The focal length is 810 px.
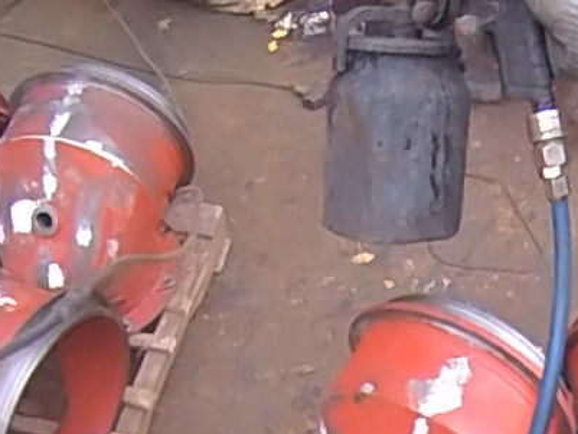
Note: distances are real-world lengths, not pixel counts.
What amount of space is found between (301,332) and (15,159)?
64.5 centimetres

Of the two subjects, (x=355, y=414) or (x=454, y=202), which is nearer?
(x=454, y=202)

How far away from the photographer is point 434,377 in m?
1.078

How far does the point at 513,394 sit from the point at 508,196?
80.7 centimetres

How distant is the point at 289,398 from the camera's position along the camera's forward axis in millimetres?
1555

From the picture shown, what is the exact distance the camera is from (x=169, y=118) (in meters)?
1.429

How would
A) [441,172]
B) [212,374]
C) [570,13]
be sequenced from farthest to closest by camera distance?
1. [212,374]
2. [441,172]
3. [570,13]

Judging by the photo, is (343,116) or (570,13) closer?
(570,13)

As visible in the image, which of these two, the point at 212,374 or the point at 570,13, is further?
the point at 212,374

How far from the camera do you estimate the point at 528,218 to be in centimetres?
177.5

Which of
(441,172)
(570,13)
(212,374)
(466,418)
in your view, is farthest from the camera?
(212,374)

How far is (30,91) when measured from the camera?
139.5 centimetres

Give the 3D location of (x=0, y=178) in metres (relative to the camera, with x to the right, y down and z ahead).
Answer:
(-0.474, -0.065, 1.354)

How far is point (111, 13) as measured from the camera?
7.243ft

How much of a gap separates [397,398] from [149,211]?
605 mm

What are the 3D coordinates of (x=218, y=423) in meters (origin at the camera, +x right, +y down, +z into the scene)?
(-0.126, 0.372, 1.495)

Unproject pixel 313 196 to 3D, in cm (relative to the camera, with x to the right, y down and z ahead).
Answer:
(5.6, -4.6, 181.3)

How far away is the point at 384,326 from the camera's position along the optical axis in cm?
113.3

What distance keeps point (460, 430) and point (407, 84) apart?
637 millimetres

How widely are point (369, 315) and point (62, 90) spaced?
65.8cm

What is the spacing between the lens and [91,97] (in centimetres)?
137.2

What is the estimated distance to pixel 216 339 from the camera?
1.595 metres

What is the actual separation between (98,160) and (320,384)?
0.610 meters
